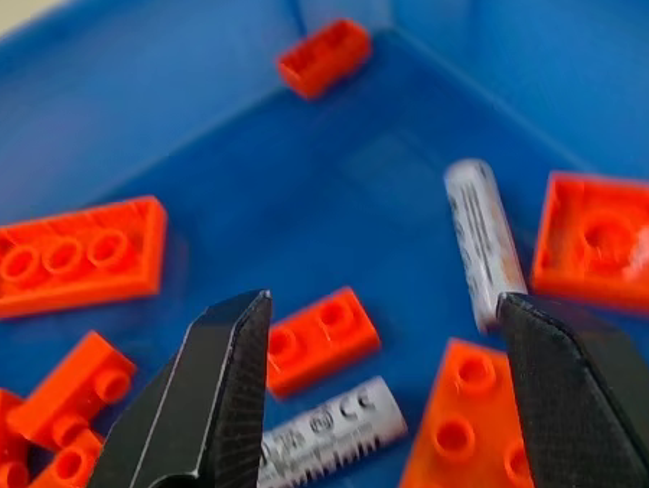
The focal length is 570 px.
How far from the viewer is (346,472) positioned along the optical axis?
0.445ft

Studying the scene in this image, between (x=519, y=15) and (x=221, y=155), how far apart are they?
0.105m

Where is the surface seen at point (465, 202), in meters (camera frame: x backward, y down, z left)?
(-0.161, -0.011, -0.039)

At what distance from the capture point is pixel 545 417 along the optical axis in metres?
0.082

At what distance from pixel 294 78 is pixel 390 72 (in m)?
0.035

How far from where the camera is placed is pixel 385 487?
132mm

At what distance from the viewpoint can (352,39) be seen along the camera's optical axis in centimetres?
20.5

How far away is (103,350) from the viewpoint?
0.150 metres

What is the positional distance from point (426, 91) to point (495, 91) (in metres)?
0.025

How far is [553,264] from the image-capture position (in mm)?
148

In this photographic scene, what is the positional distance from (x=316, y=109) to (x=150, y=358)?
0.344 ft

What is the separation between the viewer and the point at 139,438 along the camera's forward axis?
0.205 feet

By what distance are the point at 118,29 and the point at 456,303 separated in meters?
0.128

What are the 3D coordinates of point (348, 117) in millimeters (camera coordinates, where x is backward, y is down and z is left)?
(-203, -44, -8)

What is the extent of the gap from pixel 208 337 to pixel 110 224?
119mm

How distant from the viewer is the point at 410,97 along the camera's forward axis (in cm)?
20.1

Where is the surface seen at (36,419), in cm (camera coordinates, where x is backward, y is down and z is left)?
(-14.2, 4.5, 7.5)

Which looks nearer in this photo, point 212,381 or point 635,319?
point 212,381

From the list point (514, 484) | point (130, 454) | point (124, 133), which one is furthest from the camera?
point (124, 133)

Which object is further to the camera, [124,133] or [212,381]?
[124,133]

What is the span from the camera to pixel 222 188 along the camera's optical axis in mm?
196

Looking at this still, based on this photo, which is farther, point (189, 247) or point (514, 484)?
point (189, 247)

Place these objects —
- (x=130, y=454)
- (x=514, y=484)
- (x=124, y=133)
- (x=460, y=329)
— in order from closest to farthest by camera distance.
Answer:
(x=130, y=454), (x=514, y=484), (x=460, y=329), (x=124, y=133)
